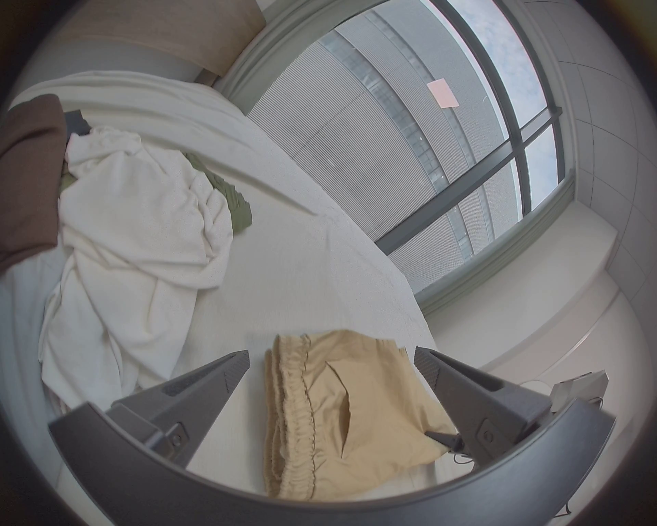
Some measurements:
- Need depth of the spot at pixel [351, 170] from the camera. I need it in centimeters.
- 108.1cm.
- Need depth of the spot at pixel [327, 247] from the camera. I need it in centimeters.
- 48.2cm.
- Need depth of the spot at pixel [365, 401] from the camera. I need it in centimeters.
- 20.3cm.
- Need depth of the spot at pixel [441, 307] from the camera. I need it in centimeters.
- 169.6cm.
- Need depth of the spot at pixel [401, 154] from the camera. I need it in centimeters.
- 103.0cm.
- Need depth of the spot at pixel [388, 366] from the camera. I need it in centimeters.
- 30.2cm.
